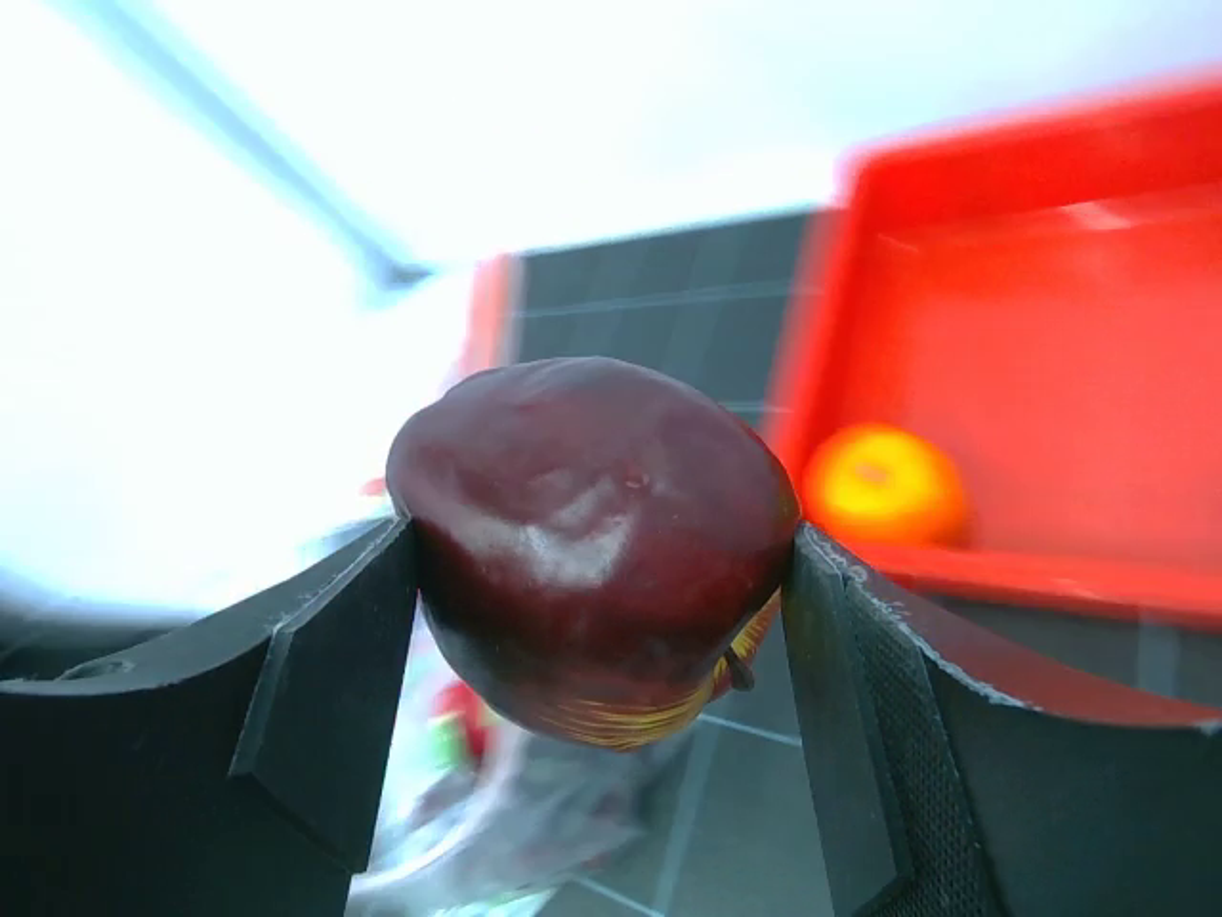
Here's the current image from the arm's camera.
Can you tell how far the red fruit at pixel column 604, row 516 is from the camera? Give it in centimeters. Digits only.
12.3
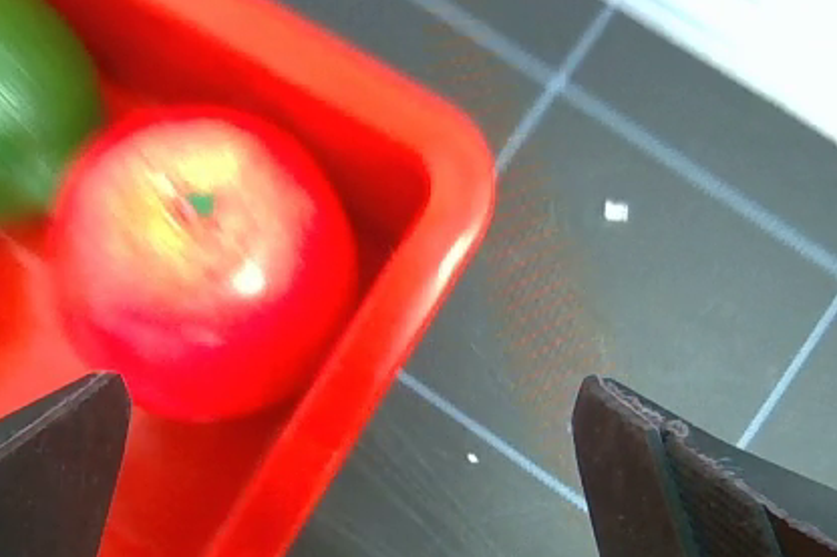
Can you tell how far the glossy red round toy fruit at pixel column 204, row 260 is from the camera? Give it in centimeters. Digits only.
17.5
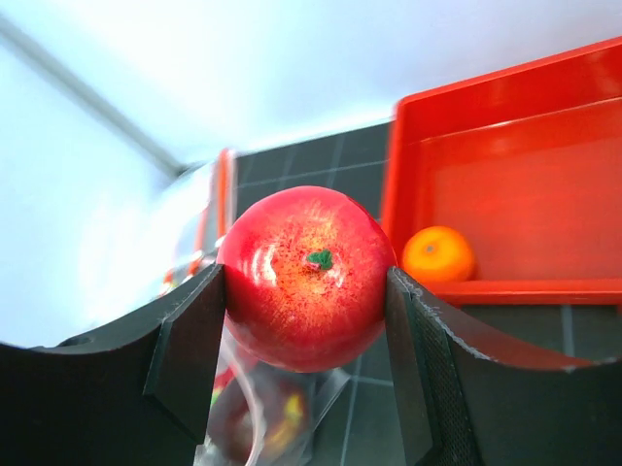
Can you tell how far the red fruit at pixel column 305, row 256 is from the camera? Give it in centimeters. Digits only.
13.4
